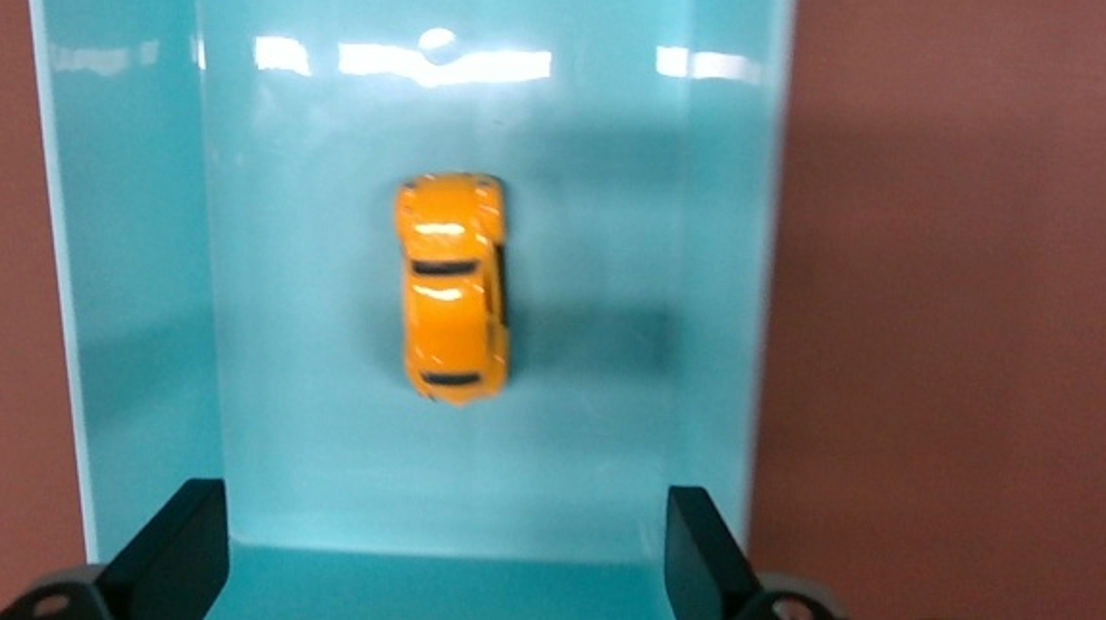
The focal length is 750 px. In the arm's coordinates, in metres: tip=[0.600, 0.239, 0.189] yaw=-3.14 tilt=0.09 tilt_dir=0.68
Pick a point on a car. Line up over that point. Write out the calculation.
Car: at (453, 287)
Where the gripper would land: (497, 336)
Offset right in the picture ≈ -0.018 m
Offset up in the picture ≈ 0.023 m
Picture right, in the arm's axes = (cos(yaw), sin(yaw)) = (cos(-3.14), sin(-3.14)) = (-1.000, -0.002)
Picture up, in the arm's axes = (-sin(yaw), cos(yaw)) = (0.002, -1.000)
Move = offset right × picture right + offset up × picture up = -0.018 × (-1.000, -0.002) + 0.023 × (0.002, -1.000) = (0.018, -0.023) m
Target = tip + move = (0.600, 0.239) + (0.018, -0.023) = (0.618, 0.216) m
Length of the move = √(0.018² + (-0.023)²) = 0.029 m
Already lined up (within 0.02 m)? 0.029 ≥ 0.02, so no
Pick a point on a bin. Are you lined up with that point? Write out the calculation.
Bin: at (124, 257)
Where the gripper would land: (497, 336)
Offset right in the picture ≈ -0.146 m
Offset up in the picture ≈ 0.041 m
Picture right, in the arm's axes = (cos(yaw), sin(yaw)) = (cos(-3.14), sin(-3.14)) = (-1.000, -0.002)
Picture up, in the arm's axes = (-sin(yaw), cos(yaw)) = (0.002, -1.000)
Move = offset right × picture right + offset up × picture up = -0.146 × (-1.000, -0.002) + 0.041 × (0.002, -1.000) = (0.146, -0.041) m
Target = tip + move = (0.600, 0.239) + (0.146, -0.041) = (0.746, 0.198) m
Length of the move = √(0.146² + (-0.041)²) = 0.152 m
Lined up (within 0.02 m)? 0.152 ≥ 0.02, so no
